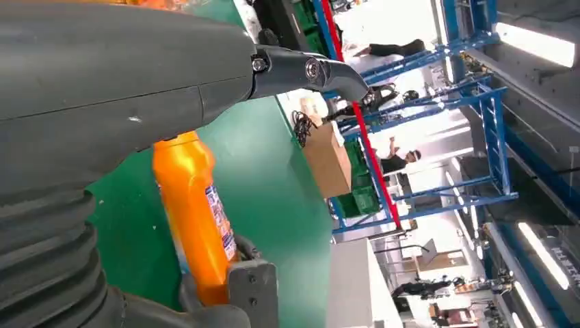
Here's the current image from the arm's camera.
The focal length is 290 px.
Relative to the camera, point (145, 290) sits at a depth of 32.9 centimetres.
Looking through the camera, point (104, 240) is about 30.0 centimetres away.
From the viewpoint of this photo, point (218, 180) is 50.8 centimetres away.
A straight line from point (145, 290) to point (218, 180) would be 21.7 centimetres long.
